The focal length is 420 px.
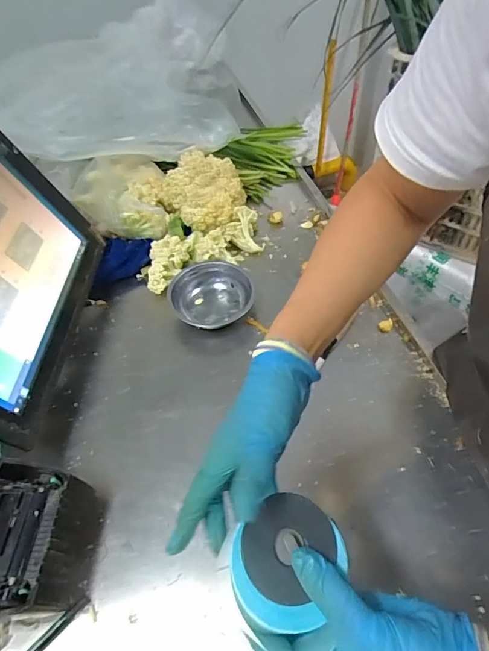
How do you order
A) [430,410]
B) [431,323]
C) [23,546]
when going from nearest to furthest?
1. [23,546]
2. [430,410]
3. [431,323]

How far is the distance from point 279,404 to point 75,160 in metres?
0.771

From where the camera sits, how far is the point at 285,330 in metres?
0.341

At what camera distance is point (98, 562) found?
50.4 cm

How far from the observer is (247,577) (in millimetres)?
273

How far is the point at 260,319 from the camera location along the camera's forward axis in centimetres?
71.2

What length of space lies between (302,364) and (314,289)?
2.74 inches

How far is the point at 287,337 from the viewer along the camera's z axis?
13.31 inches

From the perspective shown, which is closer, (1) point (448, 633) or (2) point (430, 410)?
(1) point (448, 633)

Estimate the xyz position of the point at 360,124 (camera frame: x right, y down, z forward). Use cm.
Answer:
(49.3, -85.8, 177.4)

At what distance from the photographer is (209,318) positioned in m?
0.732

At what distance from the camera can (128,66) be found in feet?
2.833

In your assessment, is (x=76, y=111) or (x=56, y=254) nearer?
(x=56, y=254)

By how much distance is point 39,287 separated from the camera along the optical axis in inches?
24.34

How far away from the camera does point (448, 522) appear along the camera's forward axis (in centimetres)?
50.1

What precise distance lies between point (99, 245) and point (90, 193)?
0.467ft

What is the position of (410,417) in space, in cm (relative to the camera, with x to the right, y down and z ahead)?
(23.5, 13.1, 59.0)

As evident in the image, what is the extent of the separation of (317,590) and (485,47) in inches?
12.87

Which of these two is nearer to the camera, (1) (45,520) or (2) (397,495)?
(1) (45,520)

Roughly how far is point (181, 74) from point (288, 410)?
866 millimetres

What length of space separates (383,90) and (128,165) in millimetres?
1306

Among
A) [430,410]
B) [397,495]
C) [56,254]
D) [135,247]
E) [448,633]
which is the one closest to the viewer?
[448,633]

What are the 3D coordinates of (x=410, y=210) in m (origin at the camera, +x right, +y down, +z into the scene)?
(0.154, -0.108, 0.388)
